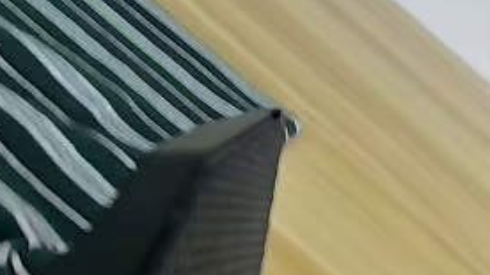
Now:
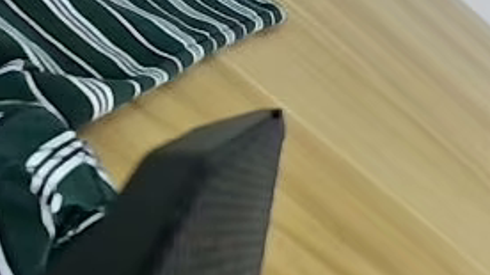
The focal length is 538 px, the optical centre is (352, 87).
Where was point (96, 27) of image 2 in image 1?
[100, 173]
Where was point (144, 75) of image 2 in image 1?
hidden
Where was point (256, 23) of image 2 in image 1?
hidden
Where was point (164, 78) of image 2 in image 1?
hidden
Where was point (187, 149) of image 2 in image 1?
on the gripper
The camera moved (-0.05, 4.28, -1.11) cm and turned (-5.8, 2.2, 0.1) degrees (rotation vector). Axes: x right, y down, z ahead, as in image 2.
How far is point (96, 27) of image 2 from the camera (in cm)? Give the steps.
In image 1: (100, 173)
Lens distortion: small
Corrected for the turn = (100, 173) rotated by (5.8, -2.2, -0.1) degrees = (77, 119)
Shift in y = 119 - 27 = 92 px
Pixels from centre = 119 - 87 = 32 px
Depth = (focal length * move down - pixels from centre * move ahead) / shift = (538 * 4.28 - 32 * (-1.11)) / 92 = (2302.64 - (-35.52)) / 92 = 2338.16 / 92 = 25.4 cm
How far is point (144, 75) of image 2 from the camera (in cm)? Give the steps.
In image 1: hidden, so can't triangulate
Depth ~ 25.7 cm
